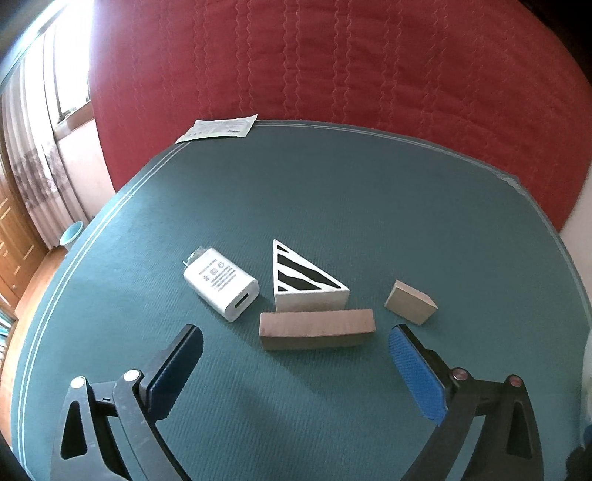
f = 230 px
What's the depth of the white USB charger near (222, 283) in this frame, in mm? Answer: Roughly 128 millimeters.
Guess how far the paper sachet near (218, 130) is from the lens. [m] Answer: Roughly 0.348 meters.
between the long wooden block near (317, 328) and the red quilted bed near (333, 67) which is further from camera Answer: The red quilted bed.
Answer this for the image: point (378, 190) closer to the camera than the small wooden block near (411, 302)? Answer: No.
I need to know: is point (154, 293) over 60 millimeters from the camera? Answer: Yes.
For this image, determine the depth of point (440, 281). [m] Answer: Roughly 0.156 meters.
